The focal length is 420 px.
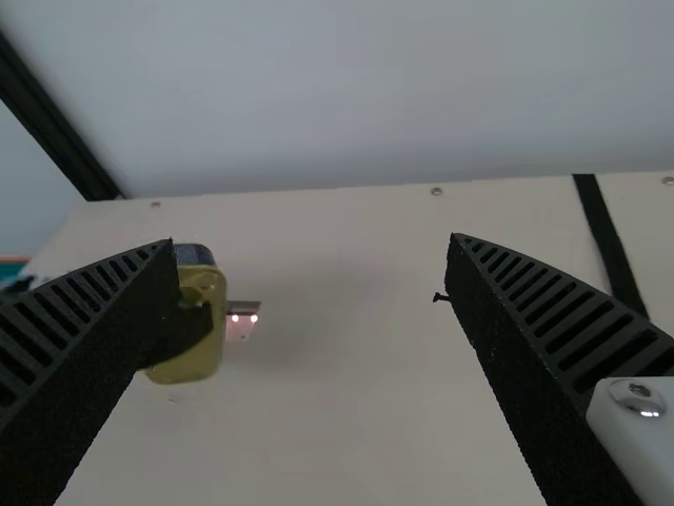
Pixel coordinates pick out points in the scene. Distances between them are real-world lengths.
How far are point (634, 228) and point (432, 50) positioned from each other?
0.972ft

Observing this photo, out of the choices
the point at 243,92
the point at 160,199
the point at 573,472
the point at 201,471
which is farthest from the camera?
the point at 160,199

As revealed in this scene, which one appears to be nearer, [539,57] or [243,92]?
[539,57]

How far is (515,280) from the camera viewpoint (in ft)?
0.314

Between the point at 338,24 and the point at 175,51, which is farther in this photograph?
the point at 175,51

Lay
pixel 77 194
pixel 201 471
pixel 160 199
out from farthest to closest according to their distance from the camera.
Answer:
pixel 77 194, pixel 160 199, pixel 201 471

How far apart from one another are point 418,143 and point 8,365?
1.813 ft

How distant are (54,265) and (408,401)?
55.9cm

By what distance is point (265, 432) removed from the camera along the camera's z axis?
0.372m

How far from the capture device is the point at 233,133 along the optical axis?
0.622 metres

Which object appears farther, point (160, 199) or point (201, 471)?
point (160, 199)

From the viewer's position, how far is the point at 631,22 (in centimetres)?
42.8

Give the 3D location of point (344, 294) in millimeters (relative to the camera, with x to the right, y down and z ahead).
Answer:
(8, 46, 457)

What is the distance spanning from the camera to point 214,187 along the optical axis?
703 millimetres

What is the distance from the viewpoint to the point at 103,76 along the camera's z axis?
592 millimetres

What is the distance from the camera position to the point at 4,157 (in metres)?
0.728

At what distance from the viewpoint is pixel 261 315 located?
464mm

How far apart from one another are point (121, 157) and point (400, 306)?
0.559 m

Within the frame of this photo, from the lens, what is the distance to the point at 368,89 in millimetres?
530

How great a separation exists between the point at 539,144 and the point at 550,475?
0.546 m

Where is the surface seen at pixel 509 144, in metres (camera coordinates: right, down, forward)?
(0.226, -0.142, 0.544)

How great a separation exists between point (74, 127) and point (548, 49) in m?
0.701

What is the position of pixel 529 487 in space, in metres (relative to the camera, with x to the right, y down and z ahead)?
(0.140, 0.172, 0.300)
